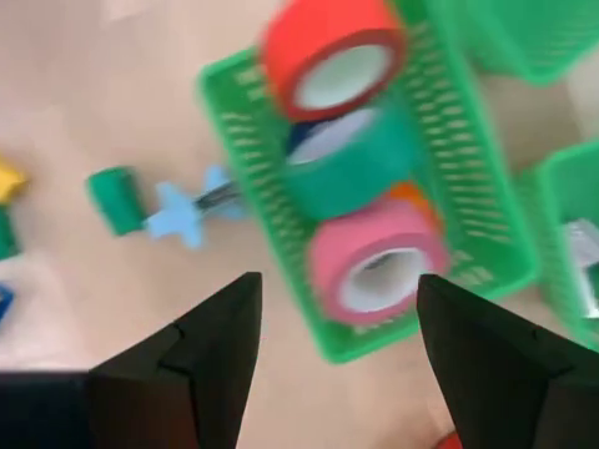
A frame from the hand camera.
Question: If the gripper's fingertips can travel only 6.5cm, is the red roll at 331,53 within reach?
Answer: no

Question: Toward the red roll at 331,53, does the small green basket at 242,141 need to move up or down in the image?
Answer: up

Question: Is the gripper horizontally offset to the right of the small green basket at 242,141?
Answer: yes

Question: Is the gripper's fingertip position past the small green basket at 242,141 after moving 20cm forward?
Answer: yes

